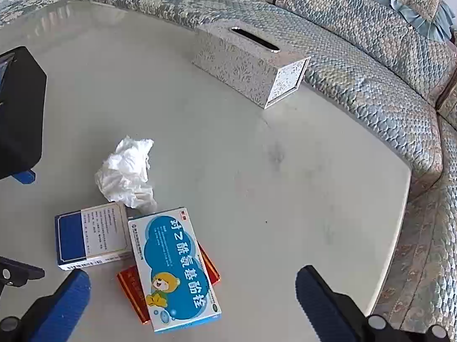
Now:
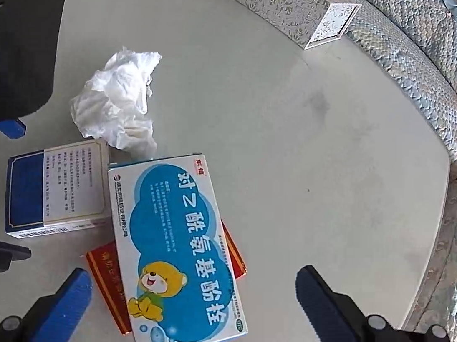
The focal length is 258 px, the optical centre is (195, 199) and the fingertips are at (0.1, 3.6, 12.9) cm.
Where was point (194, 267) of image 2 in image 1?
[183, 274]
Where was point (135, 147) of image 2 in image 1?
[143, 206]
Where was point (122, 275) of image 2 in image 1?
[142, 283]
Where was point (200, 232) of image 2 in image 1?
[186, 254]
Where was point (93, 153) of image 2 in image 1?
[115, 211]
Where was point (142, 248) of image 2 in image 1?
[152, 265]
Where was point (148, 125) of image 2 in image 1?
[150, 190]
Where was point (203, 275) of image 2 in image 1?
[189, 278]
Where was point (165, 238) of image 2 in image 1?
[165, 258]
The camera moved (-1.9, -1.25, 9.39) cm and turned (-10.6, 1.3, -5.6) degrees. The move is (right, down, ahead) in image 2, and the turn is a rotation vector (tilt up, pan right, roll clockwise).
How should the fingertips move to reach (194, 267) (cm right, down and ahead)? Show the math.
Same point in image 1: (183, 274)
Lens distortion: small
Corrected for the turn = (183, 274) rotated by (10.6, -1.3, 5.6) degrees = (173, 223)
Parallax in y = 223 - 267 = -44 px
Pixels from centre = 223 - 199 = 24 px
Depth = (focal length · move down - pixels from centre · move ahead) / parallax = (258 · (-1.25) - 24 · 9.39) / (-44) = (-322.5 - 225.36) / (-44) = -547.86 / (-44) = 12.5 cm
Right of the camera = (x - centre x) · depth / focal length = (194 - 195) · 12.5 / 258 = 0.0 cm
Down from the camera = (y - centre y) · depth / focal length = (267 - 199) · 12.5 / 258 = 3.3 cm
From the fingertips = (right, down, depth) - fingertips = (0.0, 3.3, 12.5) - (0.1, 3.6, 12.9) = (-0.1, -0.3, -0.4) cm
Would the fingertips close on that exact spot? yes
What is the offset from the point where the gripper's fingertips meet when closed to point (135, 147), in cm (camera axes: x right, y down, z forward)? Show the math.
Same point in image 1: (143, 206)
Lens distortion: small
Corrected for the turn = (143, 206) rotated by (10.6, -1.3, 5.6) degrees = (138, 152)
Parallax in y = 152 - 147 = 5 px, too small to triangulate
Depth by eye ≈ 17.7 cm
Right of the camera ≈ -4.3 cm
Down from the camera ≈ -3.7 cm
From the fingertips = (right, down, depth) - fingertips = (-4.3, -3.7, 17.7) - (0.1, 3.6, 12.9) = (-4.4, -7.3, 4.8) cm
Would the fingertips close on that exact spot? no
